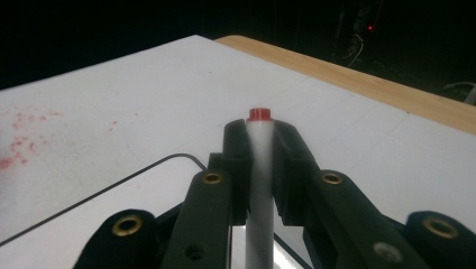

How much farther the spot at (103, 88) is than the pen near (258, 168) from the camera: 23.3 centimeters.
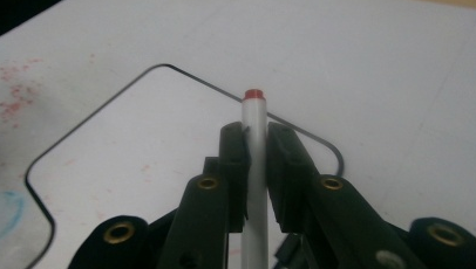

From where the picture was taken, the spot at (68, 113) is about 24.4 centimeters away.
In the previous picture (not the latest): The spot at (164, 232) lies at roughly 6.6 centimeters from the camera.
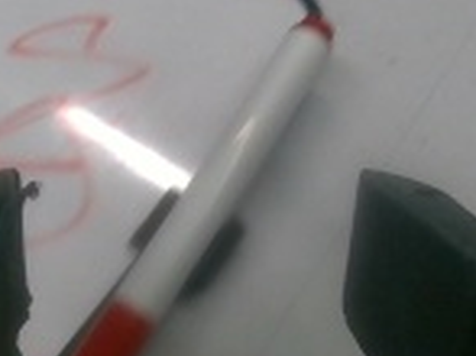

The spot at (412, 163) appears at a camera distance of 16.2 centimeters.
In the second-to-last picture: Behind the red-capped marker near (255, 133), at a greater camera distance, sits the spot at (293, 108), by 10.5 centimeters.
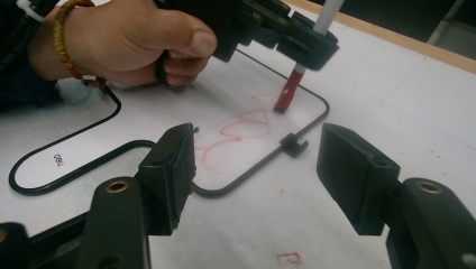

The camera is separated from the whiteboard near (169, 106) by 23.0 centimeters.
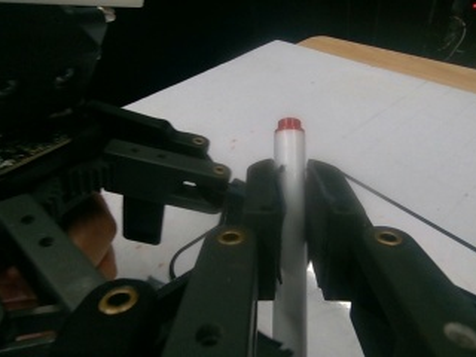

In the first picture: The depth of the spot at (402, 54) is 148.2 centimeters.
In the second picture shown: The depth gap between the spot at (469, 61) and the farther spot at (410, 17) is 4.2 centimeters.
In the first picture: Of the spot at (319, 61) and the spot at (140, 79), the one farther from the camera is the spot at (319, 61).
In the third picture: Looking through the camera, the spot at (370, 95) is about 17.1 centimeters away.
